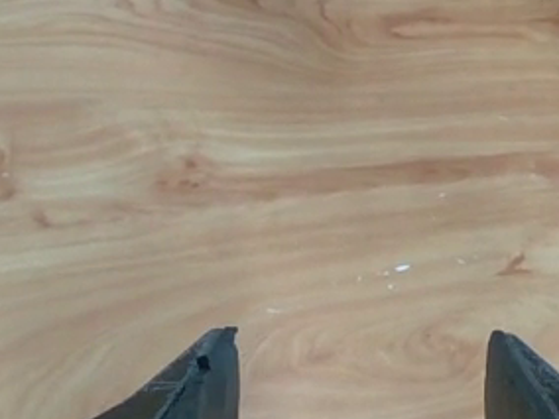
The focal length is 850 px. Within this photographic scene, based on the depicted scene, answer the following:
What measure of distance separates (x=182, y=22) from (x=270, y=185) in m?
0.100

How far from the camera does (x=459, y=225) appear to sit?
48.3 cm

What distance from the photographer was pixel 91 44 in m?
0.443

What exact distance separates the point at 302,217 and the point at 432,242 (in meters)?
0.078

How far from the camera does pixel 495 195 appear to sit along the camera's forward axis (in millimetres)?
497

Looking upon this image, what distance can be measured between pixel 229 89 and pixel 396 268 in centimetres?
13.1

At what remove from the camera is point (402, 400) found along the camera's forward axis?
1.424ft

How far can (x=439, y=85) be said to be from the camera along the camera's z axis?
1.675 ft

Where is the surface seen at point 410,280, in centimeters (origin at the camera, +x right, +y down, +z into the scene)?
(7.2, 3.9, 46.0)

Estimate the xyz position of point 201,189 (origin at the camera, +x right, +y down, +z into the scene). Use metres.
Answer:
(-0.038, -0.010, 0.437)

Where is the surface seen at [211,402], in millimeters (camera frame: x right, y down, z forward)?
(-9, 27, 118)

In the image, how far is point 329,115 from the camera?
477 mm

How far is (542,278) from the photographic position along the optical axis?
1.606 ft

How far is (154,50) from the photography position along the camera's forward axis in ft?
1.490

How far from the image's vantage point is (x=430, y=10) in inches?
20.79

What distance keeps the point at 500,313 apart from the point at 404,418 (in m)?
0.088

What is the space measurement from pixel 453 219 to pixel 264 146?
0.117 meters
